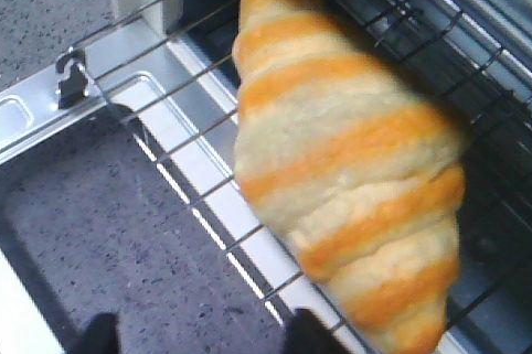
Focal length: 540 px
The bread width?
A. 6.5 cm
B. 3.7 cm
C. 11.6 cm
Answer:
A
Guess the length of the bread.
A. 11.2 cm
B. 2.4 cm
C. 1.1 cm
D. 5.2 cm
Answer:
A
